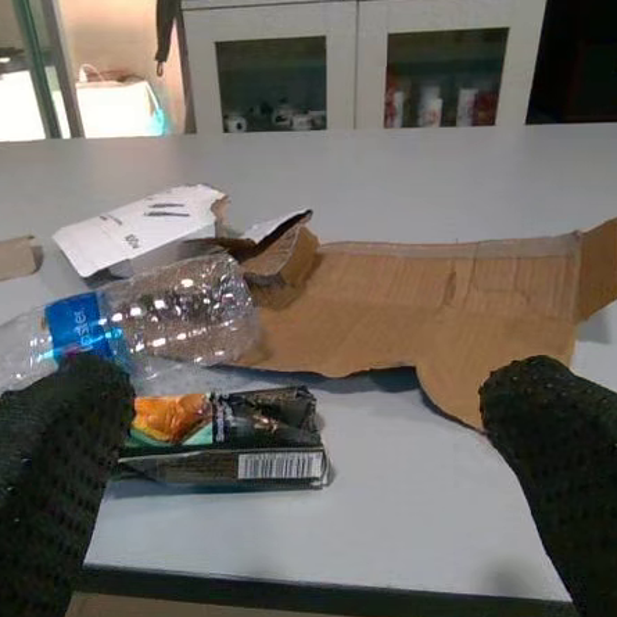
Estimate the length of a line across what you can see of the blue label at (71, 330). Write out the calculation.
Real size ≈ 2.3 cm
Opposite edges: (52, 335), (106, 323)
Apparent size = sqrt((106 - 52)^2 + (335 - 323)^2) = 55 px
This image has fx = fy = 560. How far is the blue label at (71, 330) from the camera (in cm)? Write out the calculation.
Distance from the camera = focal length * real size / apparent size = 560 * 2.3 / 55 = 23.4 cm
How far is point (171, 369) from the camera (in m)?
0.252
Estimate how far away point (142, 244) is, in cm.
36.2
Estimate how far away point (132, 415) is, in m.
0.104
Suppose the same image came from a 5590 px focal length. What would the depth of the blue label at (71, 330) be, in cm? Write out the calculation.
Distance from the camera = focal length * real size / apparent size = 5590 * 2.3 / 55 = 233.8 cm
